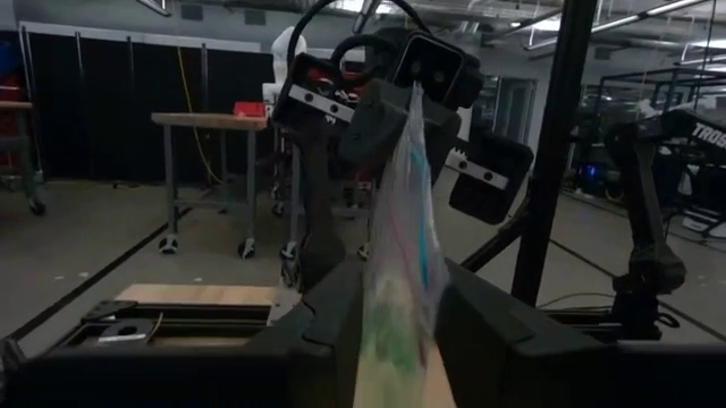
Which one is farther, camera-wise: the spot at (x=557, y=261) or the spot at (x=682, y=50)?
Answer: spot at (x=682, y=50)
The spot at (x=242, y=332): more than 2 m from the lens or not?
Answer: Nope.
Please compute the straight-line distance between the spot at (x=253, y=237) and the spot at (x=388, y=56). I need it in meters.
Answer: 2.60
distance camera the spot at (x=253, y=237)
I need it in meters.
Answer: 2.74
